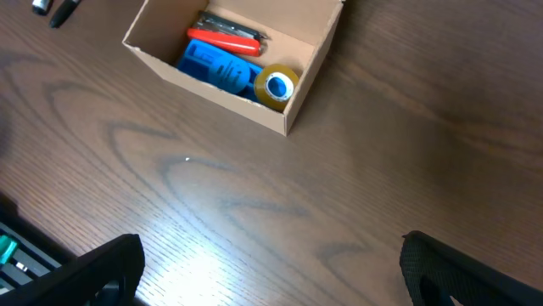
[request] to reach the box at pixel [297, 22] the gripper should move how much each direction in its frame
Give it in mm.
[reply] 33 mm right, 76 mm up, 303 mm forward
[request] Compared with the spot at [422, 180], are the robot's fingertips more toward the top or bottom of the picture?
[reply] bottom
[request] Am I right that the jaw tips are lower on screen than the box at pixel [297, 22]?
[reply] yes
